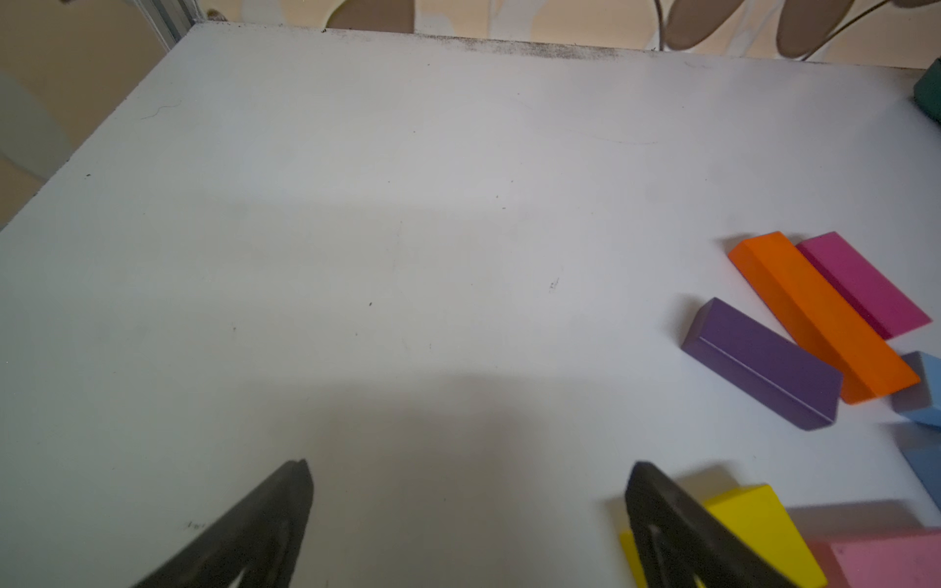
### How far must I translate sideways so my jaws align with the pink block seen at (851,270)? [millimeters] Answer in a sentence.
For the fingers to line up with the pink block seen at (851,270), the hand should shift 210 mm to the right.

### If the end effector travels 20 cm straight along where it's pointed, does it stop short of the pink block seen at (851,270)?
no

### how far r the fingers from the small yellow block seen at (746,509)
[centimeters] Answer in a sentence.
Measured from the fingertips, the small yellow block seen at (746,509) is 10.9 cm away.

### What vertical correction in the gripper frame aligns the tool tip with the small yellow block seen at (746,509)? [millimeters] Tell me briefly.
It's 34 mm down in the gripper's frame.

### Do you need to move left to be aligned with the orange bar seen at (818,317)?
no

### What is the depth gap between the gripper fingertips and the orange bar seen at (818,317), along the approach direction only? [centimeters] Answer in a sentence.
Along the tool axis, the orange bar seen at (818,317) sits beyond the tool tip by 8.0 cm.

